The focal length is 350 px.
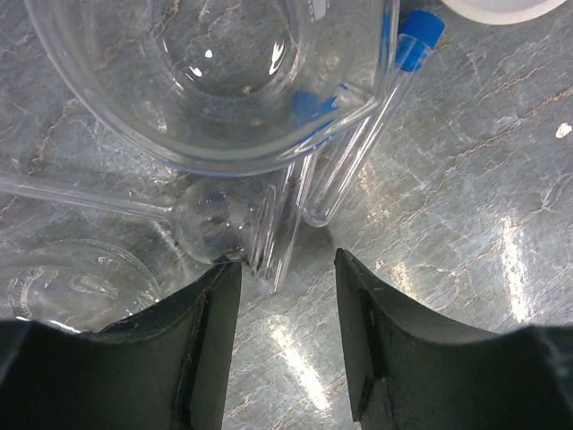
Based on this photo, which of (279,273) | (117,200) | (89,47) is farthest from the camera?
(279,273)

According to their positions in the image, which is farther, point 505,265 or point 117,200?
point 505,265

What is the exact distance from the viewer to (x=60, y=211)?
0.133m

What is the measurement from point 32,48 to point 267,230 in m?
0.100

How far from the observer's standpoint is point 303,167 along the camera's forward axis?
0.138m

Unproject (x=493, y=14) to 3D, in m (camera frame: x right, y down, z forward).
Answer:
(0.062, -0.062, 0.106)

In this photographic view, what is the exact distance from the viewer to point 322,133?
13.2cm

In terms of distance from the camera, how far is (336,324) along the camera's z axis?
0.175m

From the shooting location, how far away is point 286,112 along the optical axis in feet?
0.428

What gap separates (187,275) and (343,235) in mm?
70

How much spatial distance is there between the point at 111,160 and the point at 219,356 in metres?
0.080

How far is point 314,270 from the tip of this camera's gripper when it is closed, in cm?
1.7

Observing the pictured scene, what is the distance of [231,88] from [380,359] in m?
0.099

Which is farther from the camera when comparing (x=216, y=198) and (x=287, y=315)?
(x=287, y=315)

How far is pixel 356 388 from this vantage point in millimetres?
102

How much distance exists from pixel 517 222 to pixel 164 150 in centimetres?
16.1

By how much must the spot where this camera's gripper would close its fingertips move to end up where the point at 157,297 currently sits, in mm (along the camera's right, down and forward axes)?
(-57, 17, 4)

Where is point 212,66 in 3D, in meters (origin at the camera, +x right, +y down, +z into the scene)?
(-0.027, -0.052, 0.121)

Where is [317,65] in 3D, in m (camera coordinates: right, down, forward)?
(0.009, -0.054, 0.125)

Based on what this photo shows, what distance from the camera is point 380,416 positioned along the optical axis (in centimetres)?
8.1

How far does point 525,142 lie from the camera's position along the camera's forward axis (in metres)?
0.150

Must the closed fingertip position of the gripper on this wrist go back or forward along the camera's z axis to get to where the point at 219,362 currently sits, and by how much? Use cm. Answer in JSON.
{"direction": "back", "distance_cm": 4.2}

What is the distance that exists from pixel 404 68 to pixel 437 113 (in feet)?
0.084

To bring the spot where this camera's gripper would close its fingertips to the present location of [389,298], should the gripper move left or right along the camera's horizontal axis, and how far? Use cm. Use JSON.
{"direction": "right", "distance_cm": 2.8}

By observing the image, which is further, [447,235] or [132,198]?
[447,235]

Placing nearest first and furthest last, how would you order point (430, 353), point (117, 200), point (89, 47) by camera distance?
point (430, 353), point (89, 47), point (117, 200)

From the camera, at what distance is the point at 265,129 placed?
13.1cm
